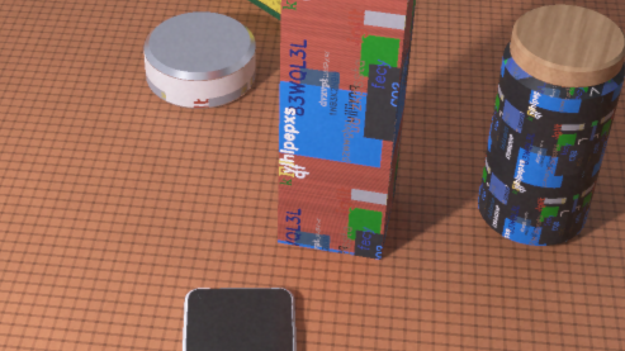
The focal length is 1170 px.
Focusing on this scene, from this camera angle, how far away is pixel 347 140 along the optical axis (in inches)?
27.83

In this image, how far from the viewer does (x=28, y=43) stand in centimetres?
93.3

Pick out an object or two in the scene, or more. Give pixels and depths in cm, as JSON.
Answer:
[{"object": "jar", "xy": [550, 123], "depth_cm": 70.8}]

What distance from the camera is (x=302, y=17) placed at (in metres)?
0.653

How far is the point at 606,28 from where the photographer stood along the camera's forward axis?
71.3 centimetres

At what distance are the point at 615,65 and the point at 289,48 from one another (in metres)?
0.190

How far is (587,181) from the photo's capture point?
29.54 inches

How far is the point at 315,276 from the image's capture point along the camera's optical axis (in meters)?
0.760

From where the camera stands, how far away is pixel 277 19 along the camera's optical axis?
3.170 ft

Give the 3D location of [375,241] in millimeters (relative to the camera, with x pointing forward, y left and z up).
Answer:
(761, -41, -42)

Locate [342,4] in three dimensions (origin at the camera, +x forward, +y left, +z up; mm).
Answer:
(642, -17, 93)

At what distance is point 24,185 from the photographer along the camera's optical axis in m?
0.813
